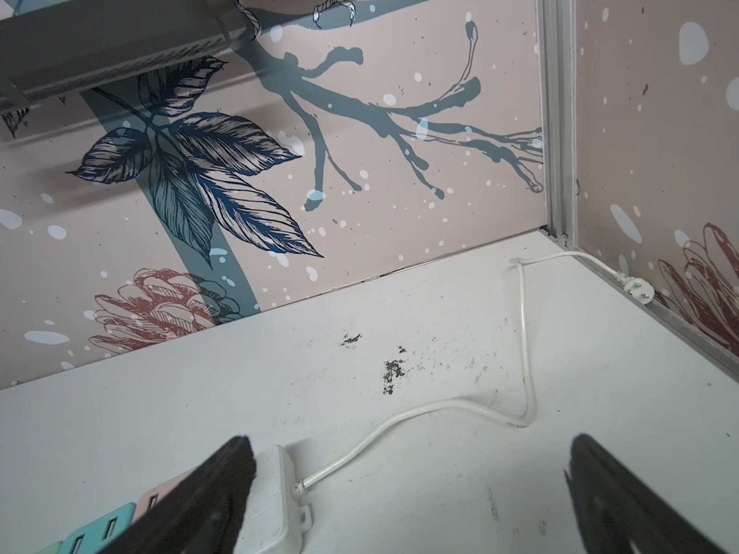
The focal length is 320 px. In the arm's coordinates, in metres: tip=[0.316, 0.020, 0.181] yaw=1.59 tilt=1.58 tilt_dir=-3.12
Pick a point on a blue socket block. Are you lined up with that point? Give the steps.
Blue socket block: pixel (94, 536)
Going straight down, the gripper lands: below the picture
Offset right in the picture: about -0.225 m
Offset up in the picture: about 0.049 m
Picture right, in the arm's axes = (cos(yaw), sin(yaw)) = (cos(1.59), sin(1.59)) = (-0.019, 1.000)
Picture up, in the arm's axes = (-sin(yaw), cos(yaw)) = (-1.000, -0.019)
Move = offset right * picture right + offset up * picture up = -0.225 * (-0.019, 1.000) + 0.049 * (-1.000, -0.019) = (-0.045, -0.226) m
New position = tip + move = (0.316, 0.020) + (-0.045, -0.226) = (0.271, -0.206) m
Distance to move = sqrt((-0.045)^2 + (-0.226)^2) = 0.230 m
Lined up (within 0.02 m)? 0.230 >= 0.02, so no
